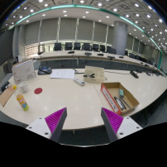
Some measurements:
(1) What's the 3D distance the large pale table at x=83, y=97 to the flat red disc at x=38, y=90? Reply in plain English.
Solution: The direct distance between the large pale table at x=83, y=97 and the flat red disc at x=38, y=90 works out to 43 centimeters.
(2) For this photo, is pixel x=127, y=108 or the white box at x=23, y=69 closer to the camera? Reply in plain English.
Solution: In this photo, of pixel x=127, y=108 and the white box at x=23, y=69, the one closer to the camera is pixel x=127, y=108.
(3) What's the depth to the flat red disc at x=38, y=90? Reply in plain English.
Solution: Measured from the camera, the flat red disc at x=38, y=90 is 59 centimeters away.
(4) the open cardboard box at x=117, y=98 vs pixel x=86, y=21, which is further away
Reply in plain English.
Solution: Given the open cardboard box at x=117, y=98 and pixel x=86, y=21, the farther one from the lens is pixel x=86, y=21.
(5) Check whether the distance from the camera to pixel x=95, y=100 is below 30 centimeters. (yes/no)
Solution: no
